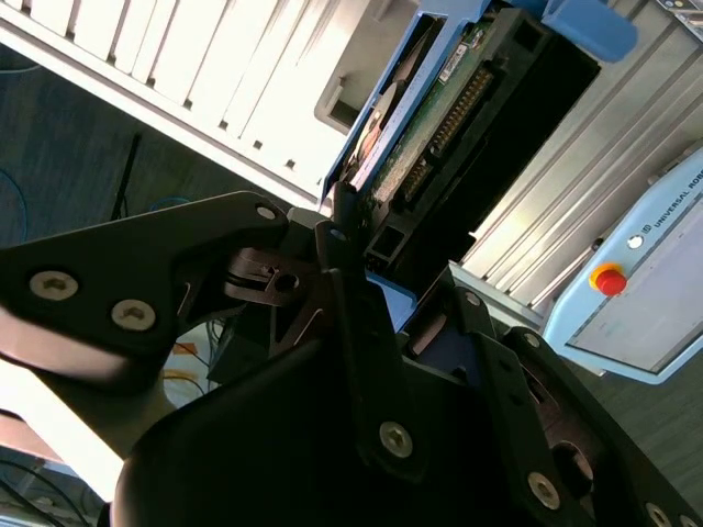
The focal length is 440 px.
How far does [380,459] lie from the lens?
0.210 ft

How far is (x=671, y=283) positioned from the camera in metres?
0.512

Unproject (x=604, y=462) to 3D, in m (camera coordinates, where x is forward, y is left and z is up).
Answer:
(0.092, -0.054, -0.043)

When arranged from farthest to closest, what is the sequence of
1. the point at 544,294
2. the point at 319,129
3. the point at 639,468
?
1. the point at 544,294
2. the point at 319,129
3. the point at 639,468

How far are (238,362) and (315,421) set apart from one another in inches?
49.59

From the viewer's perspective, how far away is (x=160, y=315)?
0.237 ft

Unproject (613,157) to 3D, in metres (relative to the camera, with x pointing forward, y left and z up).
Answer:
(0.467, -0.285, 0.113)

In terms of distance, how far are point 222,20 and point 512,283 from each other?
440 mm

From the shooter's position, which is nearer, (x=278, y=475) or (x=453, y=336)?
(x=278, y=475)

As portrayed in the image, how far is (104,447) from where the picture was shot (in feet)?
0.205

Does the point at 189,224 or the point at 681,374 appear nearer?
the point at 189,224

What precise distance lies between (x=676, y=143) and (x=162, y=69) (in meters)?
0.538

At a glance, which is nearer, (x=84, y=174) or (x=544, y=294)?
(x=544, y=294)

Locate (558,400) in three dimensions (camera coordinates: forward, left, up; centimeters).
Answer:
(10.6, -5.1, -3.4)

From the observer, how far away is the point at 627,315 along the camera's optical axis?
533 millimetres

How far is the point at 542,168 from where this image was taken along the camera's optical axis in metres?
0.474

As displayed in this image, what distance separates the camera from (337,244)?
0.115m

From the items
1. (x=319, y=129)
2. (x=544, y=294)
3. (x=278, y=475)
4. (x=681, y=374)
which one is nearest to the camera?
(x=278, y=475)

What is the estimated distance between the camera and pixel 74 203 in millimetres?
1397

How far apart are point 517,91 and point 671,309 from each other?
56.1 cm

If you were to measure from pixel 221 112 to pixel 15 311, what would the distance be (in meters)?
0.426

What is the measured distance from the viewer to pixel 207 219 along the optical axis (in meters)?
0.100

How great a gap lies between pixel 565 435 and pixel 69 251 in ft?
0.367
